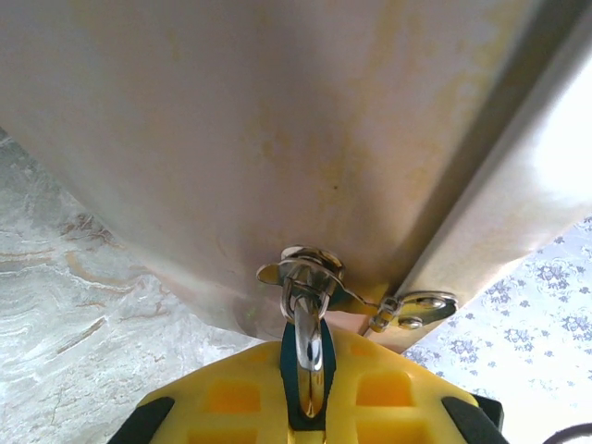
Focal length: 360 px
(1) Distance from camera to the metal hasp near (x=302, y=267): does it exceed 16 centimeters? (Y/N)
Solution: N.
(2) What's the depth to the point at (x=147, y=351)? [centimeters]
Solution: Approx. 23 centimeters.
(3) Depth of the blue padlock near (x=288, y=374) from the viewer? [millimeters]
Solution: Approx. 73 millimeters.
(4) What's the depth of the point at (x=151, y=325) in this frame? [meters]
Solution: Approx. 0.22 meters.
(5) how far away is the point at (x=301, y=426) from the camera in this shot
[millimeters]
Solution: Approx. 68 millimeters.
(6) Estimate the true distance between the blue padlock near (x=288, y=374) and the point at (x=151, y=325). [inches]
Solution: Approx. 7 inches.
